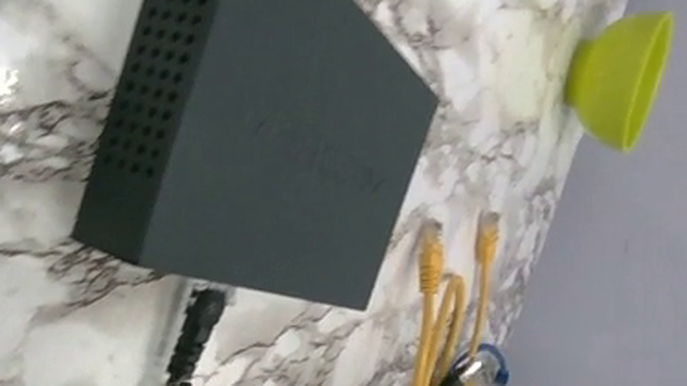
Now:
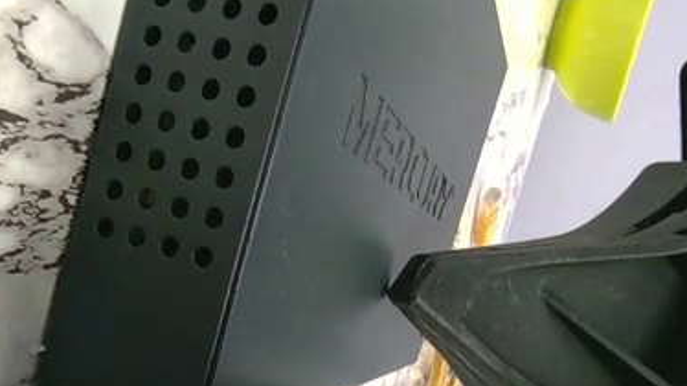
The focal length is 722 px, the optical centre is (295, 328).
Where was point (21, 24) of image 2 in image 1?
[72, 64]
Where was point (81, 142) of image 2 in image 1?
[102, 120]
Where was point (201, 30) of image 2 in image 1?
[157, 67]
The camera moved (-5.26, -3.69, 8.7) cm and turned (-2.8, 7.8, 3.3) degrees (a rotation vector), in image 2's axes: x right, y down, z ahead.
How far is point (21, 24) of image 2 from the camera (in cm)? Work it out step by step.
Same point in image 1: (72, 64)
Lens distortion: small
With the camera's turn undone = (72, 64) rotated by (2.8, -7.8, -3.3) degrees = (-64, 24)
Disparity in x = -64 − 21 = -85 px
Pixels from centre = -64 − 295 = -359 px
Depth = (focal length × move right − pixels from centre × move ahead) / disparity = (722 × (-5.26) − (-359) × 8.7) / (-85) = (-3797.72 − (-3123.3)) / (-85) = -674.42 / (-85) = 7.9 cm
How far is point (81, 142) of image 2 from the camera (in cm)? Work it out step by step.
Same point in image 1: (102, 120)
Lens distortion: small
With the camera's turn undone = (102, 120) rotated by (2.8, -7.8, -3.3) degrees = (-26, 85)
Disparity in x = -26 − 81 = -107 px
Pixels from centre = -26 − 295 = -321 px
Depth = (focal length × move right − pixels from centre × move ahead) / disparity = (722 × (-5.26) − (-321) × 8.7) / (-107) = (-3797.72 − (-2792.7)) / (-107) = -1005.02 / (-107) = 9.4 cm
